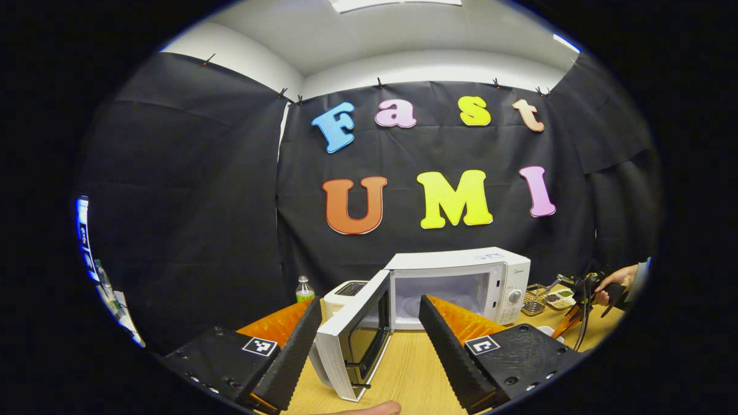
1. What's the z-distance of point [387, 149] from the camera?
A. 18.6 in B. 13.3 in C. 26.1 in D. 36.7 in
D
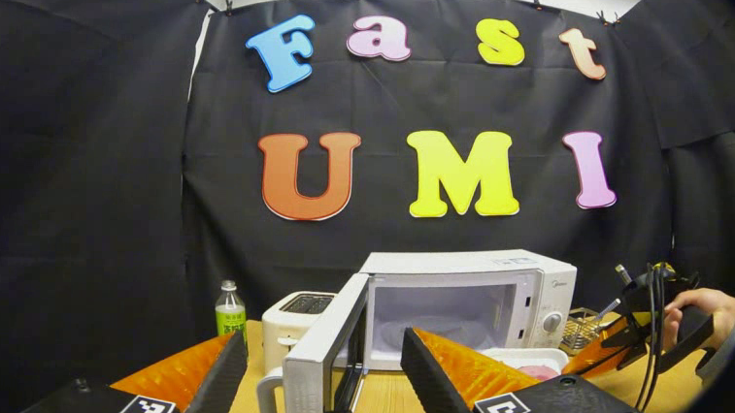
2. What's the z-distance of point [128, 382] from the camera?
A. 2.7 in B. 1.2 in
A
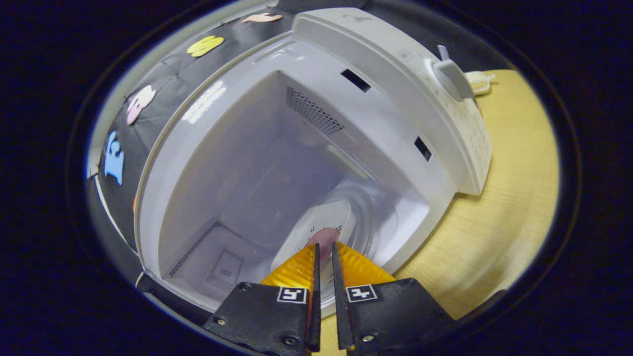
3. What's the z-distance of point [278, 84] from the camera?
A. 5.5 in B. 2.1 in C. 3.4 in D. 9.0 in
C
